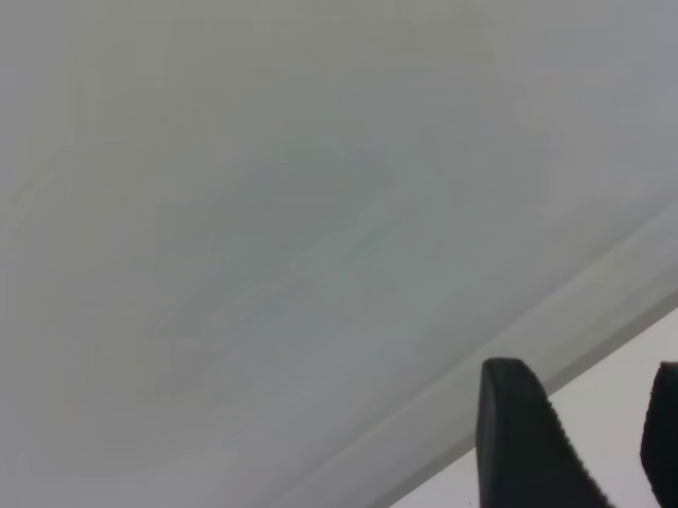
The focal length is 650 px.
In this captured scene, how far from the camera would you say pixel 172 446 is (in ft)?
1.698

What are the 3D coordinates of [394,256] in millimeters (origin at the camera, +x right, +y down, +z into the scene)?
(37, -5, 500)

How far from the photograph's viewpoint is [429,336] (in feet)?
1.878

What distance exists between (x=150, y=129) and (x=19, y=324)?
0.150 meters

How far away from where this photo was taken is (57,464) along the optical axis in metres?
0.479

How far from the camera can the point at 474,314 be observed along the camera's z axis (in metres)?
0.582

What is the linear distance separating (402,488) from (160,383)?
0.246 metres

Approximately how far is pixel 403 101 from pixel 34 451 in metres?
0.355

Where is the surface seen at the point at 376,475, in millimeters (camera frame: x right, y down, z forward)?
(28, 195, 597)

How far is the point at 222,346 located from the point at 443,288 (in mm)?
189

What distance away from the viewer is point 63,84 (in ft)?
1.115

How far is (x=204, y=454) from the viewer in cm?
53.9

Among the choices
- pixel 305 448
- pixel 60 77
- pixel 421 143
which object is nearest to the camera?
pixel 60 77

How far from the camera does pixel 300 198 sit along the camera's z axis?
0.434 m

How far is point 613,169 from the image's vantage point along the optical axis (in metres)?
0.553

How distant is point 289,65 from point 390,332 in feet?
0.831

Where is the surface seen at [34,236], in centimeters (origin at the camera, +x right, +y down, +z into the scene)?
(-18.0, -1.5, 37.8)

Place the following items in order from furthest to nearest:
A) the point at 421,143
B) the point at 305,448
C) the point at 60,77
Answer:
the point at 305,448 > the point at 421,143 > the point at 60,77

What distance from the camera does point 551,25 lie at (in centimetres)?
44.7

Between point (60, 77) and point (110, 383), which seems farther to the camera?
point (110, 383)

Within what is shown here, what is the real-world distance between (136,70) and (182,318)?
173 mm

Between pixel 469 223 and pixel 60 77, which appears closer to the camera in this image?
pixel 60 77
